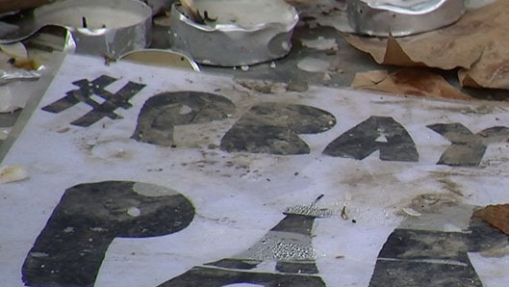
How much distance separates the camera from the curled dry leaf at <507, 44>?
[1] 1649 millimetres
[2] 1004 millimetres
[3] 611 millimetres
3
